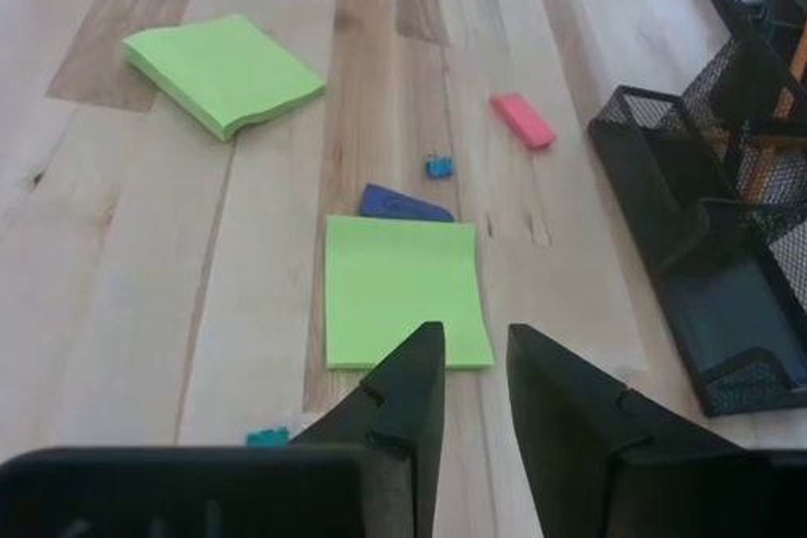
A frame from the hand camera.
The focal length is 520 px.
**Question:** For this frame, decide whether the end effector is aligned with the pink eraser at x=524, y=119 to within 2.8 cm. Answer yes or no.
**Answer:** no

**Question:** Question for the scene: gripper goes 51 cm ahead in its facing direction — is the pink eraser at x=524, y=119 still beyond it? Answer yes or no.
**Answer:** no

